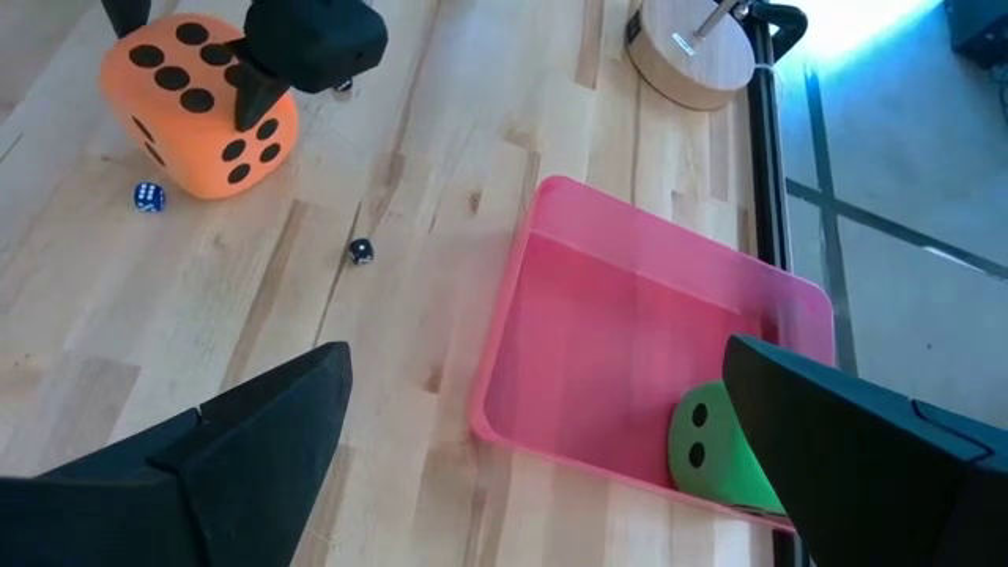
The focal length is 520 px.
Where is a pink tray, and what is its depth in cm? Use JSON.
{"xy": [627, 296], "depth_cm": 42.6}
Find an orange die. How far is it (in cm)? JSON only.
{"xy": [169, 65], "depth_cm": 28.7}
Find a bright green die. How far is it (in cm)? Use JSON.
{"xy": [715, 470], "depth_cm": 32.9}
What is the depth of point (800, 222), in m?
1.84
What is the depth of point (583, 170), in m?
0.46
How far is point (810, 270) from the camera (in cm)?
176.0
